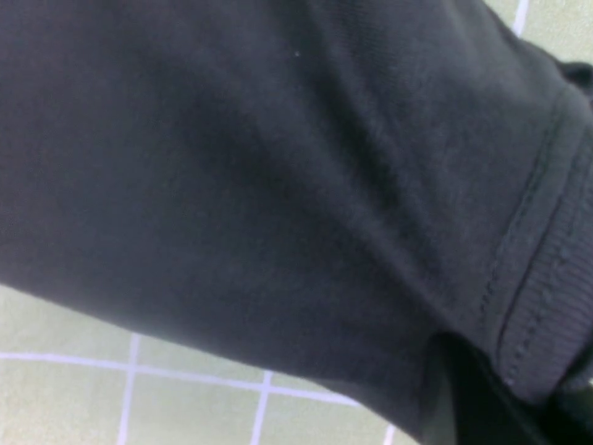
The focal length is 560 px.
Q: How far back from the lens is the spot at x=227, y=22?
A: 0.154 m
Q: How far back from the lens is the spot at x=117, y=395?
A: 0.194 m
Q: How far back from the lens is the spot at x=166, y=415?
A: 0.197 m
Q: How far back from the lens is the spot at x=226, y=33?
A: 0.154 m
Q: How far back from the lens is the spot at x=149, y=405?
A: 0.195 m
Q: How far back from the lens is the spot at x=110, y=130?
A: 0.158 m
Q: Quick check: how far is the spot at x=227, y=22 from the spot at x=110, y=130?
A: 0.044 m
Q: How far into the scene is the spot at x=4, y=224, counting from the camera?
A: 0.159 m
